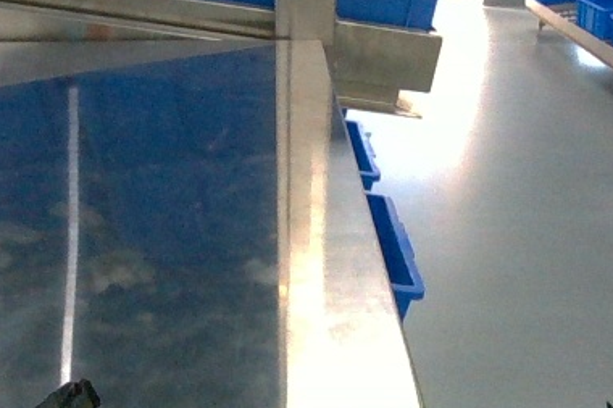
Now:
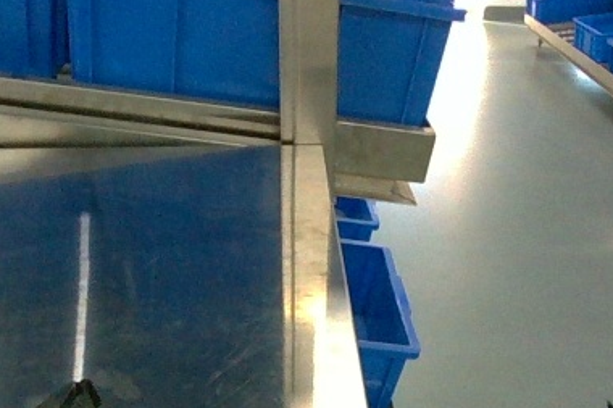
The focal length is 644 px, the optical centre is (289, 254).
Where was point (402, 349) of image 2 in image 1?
[406, 289]
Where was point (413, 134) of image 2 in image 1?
[419, 36]
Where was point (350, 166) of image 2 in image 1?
[351, 74]
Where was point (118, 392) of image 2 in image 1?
[80, 221]
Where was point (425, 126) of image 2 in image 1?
[430, 31]
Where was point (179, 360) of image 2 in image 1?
[154, 195]
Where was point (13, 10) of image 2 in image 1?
out of view
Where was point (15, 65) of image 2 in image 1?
out of view
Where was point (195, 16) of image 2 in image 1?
out of view
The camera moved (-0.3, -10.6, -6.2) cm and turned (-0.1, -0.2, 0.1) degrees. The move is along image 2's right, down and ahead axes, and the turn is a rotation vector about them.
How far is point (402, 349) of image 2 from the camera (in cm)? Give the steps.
Match in image 1: (406, 289)
Lens distortion: small
With the camera's turn undone = (406, 289) rotated by (0.1, 0.2, -0.1) degrees = (408, 288)
Disparity in y = 288 - 349 = -61 px
Pixels from centre = 288 - 254 = 34 px
Depth = (focal length * move down - pixels from centre * move ahead) / disparity = (644 * (-10.6) - 34 * (-6.2)) / (-61) = (-6826.4 - (-210.8)) / (-61) = -6615.6 / (-61) = 108.5 cm
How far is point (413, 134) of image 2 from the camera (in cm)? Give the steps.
Match in image 1: (419, 36)
Lens distortion: small
With the camera's turn undone = (419, 36) rotated by (0.1, 0.2, -0.1) degrees = (421, 34)
Disparity in y = 34 - 134 = -100 px
Pixels from centre = 34 - 254 = -220 px
Depth = (focal length * move down - pixels from centre * move ahead) / disparity = (644 * (-10.6) - (-220) * (-6.2)) / (-100) = (-6826.4 - 1364) / (-100) = -8190.4 / (-100) = 81.9 cm
